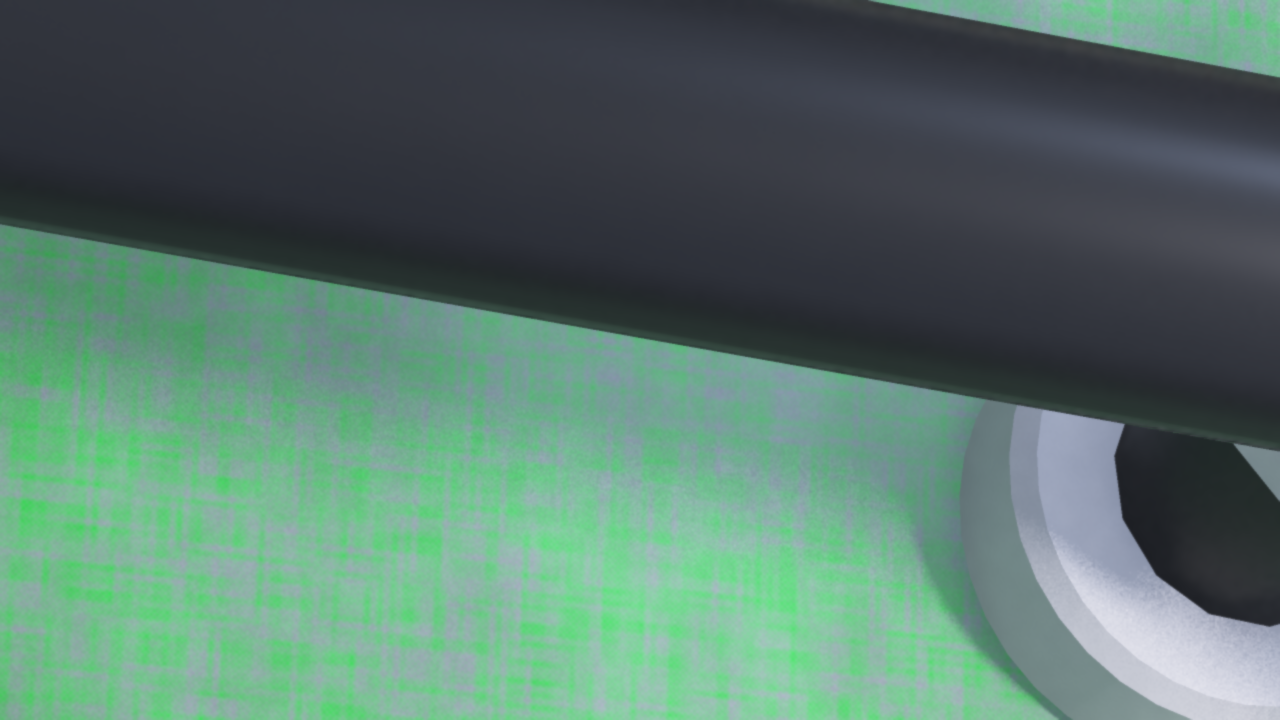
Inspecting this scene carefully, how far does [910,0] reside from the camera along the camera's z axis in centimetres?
101.1

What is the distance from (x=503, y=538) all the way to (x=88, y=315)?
0.088 meters

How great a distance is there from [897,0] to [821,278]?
0.940 feet

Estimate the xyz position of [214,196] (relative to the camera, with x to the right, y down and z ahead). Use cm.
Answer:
(-6.1, -2.3, 72.2)

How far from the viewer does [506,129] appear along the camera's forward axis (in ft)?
2.364

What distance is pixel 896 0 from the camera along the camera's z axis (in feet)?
3.314

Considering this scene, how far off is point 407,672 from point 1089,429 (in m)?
0.136

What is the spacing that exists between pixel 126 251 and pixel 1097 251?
26.9 centimetres

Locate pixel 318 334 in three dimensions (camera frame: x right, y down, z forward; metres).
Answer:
(-0.060, -0.005, 0.952)

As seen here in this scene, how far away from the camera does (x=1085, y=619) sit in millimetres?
943

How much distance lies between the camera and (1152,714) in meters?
0.951

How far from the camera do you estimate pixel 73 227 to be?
2.399 feet

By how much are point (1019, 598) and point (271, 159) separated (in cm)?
27.6

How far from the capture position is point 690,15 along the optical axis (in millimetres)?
732

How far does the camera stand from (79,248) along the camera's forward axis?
94.4 centimetres

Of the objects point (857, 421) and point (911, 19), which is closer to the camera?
point (911, 19)

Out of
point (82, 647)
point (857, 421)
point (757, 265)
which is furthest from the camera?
point (857, 421)

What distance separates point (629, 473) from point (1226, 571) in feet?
0.377

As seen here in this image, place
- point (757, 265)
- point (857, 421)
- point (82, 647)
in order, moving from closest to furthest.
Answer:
point (757, 265) < point (82, 647) < point (857, 421)

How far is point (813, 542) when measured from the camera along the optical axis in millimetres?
969

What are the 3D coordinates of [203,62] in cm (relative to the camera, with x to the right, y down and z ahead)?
(-6.1, -4.2, 71.5)

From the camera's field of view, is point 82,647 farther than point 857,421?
No
